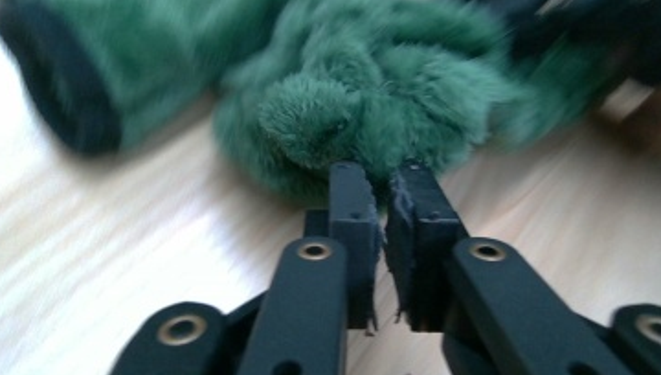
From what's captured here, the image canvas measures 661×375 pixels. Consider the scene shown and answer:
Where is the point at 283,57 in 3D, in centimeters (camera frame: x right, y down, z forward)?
(-1.4, -4.0, 12.2)

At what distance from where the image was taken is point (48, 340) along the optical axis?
0.097 metres

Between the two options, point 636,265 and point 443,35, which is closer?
point 443,35

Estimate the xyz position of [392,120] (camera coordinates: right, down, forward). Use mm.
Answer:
(15, -17, 100)

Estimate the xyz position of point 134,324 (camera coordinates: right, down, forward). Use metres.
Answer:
(-0.051, 0.035, 0.104)

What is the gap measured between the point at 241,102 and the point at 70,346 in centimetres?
7.7

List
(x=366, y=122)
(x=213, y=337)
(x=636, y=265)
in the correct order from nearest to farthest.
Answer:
1. (x=213, y=337)
2. (x=366, y=122)
3. (x=636, y=265)

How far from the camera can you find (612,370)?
1.82 inches

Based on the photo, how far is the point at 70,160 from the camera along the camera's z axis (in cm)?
12.5

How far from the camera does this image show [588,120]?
19.9 centimetres

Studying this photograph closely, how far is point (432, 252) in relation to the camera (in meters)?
0.076

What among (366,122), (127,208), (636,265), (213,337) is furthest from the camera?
(636,265)

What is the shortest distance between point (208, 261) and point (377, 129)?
0.204 feet

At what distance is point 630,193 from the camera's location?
6.93 inches

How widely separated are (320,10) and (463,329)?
99 millimetres

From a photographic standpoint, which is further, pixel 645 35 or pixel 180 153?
pixel 180 153

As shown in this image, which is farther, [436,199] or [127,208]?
[127,208]

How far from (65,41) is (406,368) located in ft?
0.430

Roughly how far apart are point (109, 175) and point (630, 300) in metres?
0.186

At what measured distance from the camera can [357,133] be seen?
3.96 inches

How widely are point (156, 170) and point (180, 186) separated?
0.010m

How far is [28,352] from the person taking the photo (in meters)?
0.095

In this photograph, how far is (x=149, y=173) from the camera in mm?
128
